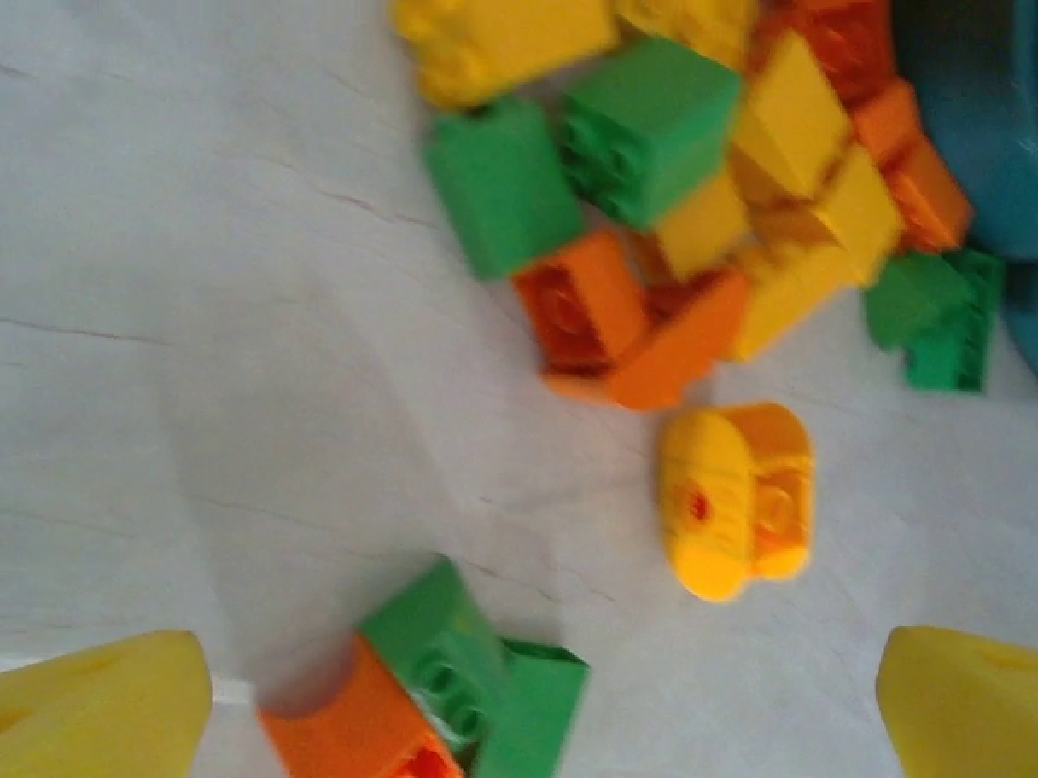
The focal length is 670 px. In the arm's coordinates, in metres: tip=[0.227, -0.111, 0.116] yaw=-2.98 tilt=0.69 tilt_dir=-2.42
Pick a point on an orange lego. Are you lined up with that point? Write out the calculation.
Orange lego: at (384, 751)
Spot straight below the gripper: (318, 515)
Gap right in the picture: about 0.002 m
Gap up in the picture: about -0.049 m
Picture right, in the arm's axes = (cos(yaw), sin(yaw)) = (cos(-2.98), sin(-2.98)) = (-0.987, -0.161)
Picture up, in the arm's axes = (-sin(yaw), cos(yaw)) = (0.161, -0.987)
Move = gap right * picture right + gap up * picture up = 0.002 * (-0.987, -0.161) + (-0.049) * (0.161, -0.987) = (-0.010, 0.048) m
Target = tip + move = (0.227, -0.111) + (-0.010, 0.048) = (0.217, -0.063) m
Distance to move = sqrt((-0.010)^2 + 0.048^2) = 0.049 m
Lined up (within 0.02 m)? 0.049 >= 0.02, so no
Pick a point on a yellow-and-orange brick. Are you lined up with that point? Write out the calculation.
Yellow-and-orange brick: at (734, 499)
Spot straight below the gripper: (318, 515)
Gap right in the picture: about 0.114 m
Gap up in the picture: about -0.004 m
Picture right, in the arm's axes = (cos(yaw), sin(yaw)) = (cos(-2.98), sin(-2.98)) = (-0.987, -0.161)
Picture up, in the arm's axes = (-sin(yaw), cos(yaw)) = (0.161, -0.987)
Move = gap right * picture right + gap up * picture up = 0.114 * (-0.987, -0.161) + (-0.004) * (0.161, -0.987) = (-0.113, -0.014) m
Target = tip + move = (0.227, -0.111) + (-0.113, -0.014) = (0.114, -0.125) m
Distance to move = sqrt((-0.113)^2 + (-0.014)^2) = 0.114 m
Lined up (within 0.02 m)? 0.114 >= 0.02, so no
